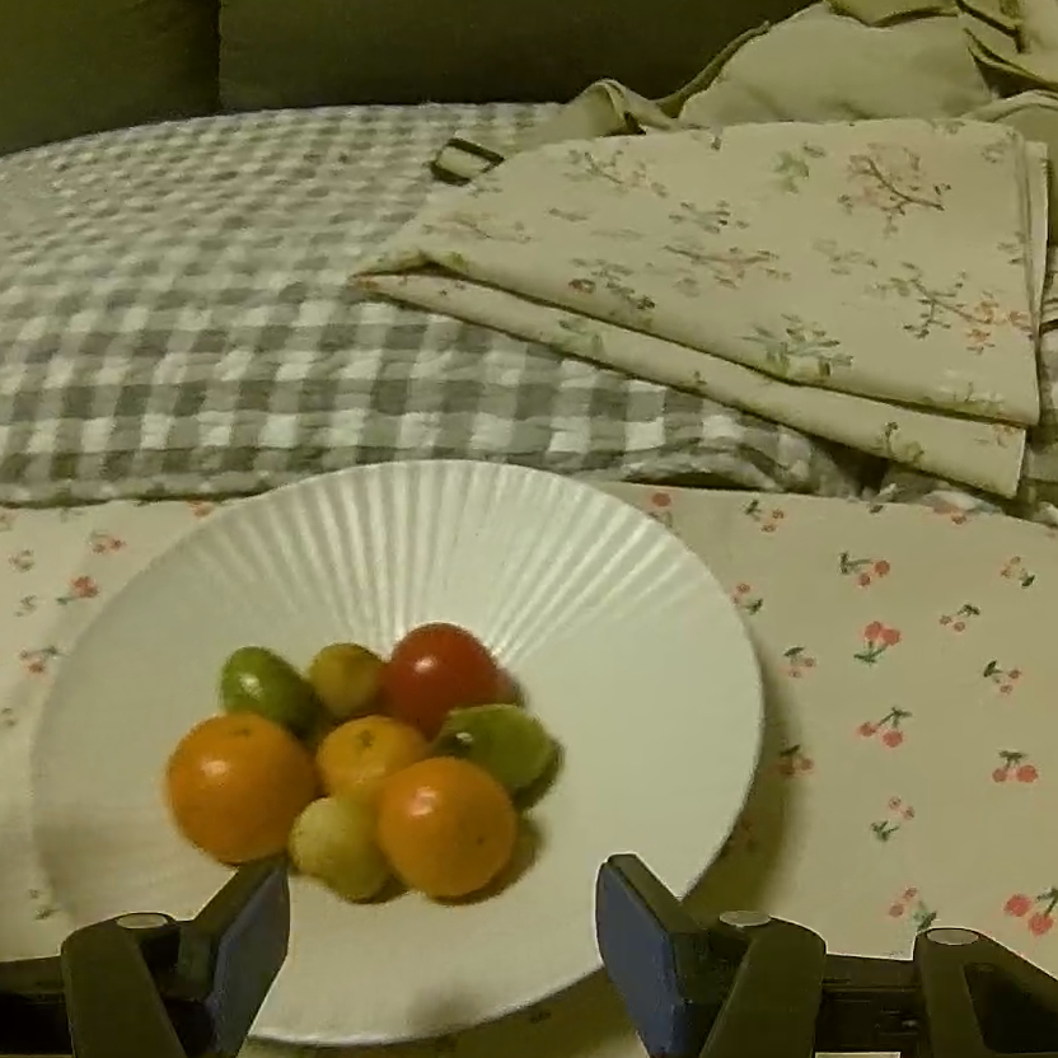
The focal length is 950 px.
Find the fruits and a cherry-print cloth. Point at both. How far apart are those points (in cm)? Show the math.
Fruits: at (366, 757), depth: about 25.5 cm
Cherry-print cloth: at (951, 688), depth: about 26.4 cm
Offset in the image plane: about 17.8 cm
Depth offset = 26.4 - 25.5 = 0.9 cm
Distance = sqrt(offset in the image plane^2 + depth offset^2) = sqrt(17.8^2 + 0.9^2) = 17.8 cm
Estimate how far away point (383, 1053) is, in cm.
22.6
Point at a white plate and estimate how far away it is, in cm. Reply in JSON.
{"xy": [607, 561], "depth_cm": 29.8}
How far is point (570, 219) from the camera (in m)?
0.422
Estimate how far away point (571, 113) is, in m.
0.583
